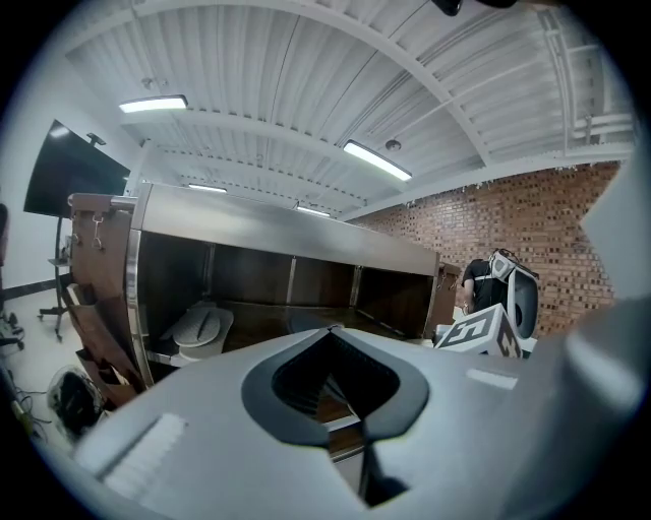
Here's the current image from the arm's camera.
what's the real distance the surface at (291, 154) to the surface at (323, 135)
Roughly is fine.
Answer:
0.9 metres
Quick one: depth of the surface at (291, 154)? Roughly is fine.
Answer:
2.6 metres
Looking at this photo, is the surface at (374, 203) or the surface at (323, 135) farther from where the picture was taken?
Answer:
the surface at (374, 203)
How far would I have to move to get from the surface at (383, 149) to the surface at (374, 203) in a straight line? Roughly is fine.
Answer:
1.8 metres
Which lies at the greater depth: the surface at (274, 120) or the surface at (210, 177)?
Answer:
the surface at (210, 177)
